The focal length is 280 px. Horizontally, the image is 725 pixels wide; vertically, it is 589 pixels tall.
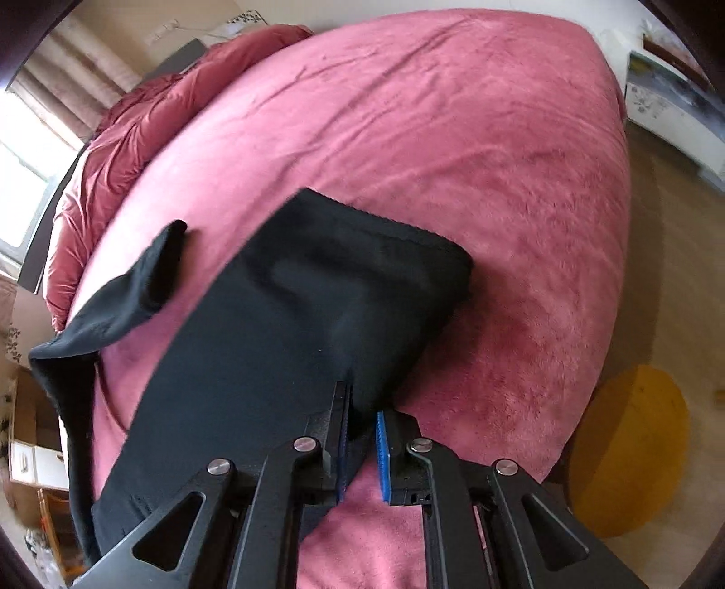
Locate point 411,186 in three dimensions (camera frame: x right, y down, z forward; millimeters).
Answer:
(34, -87, 173)

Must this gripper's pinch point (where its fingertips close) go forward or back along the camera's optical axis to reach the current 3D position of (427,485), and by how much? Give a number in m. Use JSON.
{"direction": "back", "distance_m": 0.066}

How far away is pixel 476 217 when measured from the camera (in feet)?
0.477

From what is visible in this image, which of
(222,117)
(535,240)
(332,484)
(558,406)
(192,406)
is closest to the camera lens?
(332,484)

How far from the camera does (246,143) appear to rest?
0.293 m

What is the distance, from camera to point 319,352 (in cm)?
13.3

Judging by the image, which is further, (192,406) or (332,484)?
(192,406)

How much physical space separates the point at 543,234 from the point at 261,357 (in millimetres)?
171

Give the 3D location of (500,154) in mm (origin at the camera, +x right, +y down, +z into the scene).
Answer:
(97, -111, 152)

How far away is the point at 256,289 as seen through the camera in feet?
0.533

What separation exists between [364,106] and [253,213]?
16.3 centimetres

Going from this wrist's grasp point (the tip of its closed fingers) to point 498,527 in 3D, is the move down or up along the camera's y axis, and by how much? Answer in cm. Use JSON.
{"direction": "down", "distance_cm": 1.8}

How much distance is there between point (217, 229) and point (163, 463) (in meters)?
0.215

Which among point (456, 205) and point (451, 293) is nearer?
point (451, 293)

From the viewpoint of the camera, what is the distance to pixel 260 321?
0.154m

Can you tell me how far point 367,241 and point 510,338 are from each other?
88mm

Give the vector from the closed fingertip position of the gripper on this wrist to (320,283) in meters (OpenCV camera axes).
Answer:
(-0.022, -0.053, 0.016)

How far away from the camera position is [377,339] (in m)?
0.115

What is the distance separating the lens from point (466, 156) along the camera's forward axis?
162mm

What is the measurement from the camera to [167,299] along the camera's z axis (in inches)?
8.85

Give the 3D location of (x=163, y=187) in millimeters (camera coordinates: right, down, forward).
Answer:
(-384, -248, 400)

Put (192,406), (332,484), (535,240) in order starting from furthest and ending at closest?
(192,406), (535,240), (332,484)

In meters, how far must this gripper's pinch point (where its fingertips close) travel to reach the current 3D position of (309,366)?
0.028

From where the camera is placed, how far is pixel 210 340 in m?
0.164

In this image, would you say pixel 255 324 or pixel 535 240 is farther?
pixel 255 324

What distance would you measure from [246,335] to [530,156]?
221 millimetres

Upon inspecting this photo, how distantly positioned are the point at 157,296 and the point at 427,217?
0.241 metres
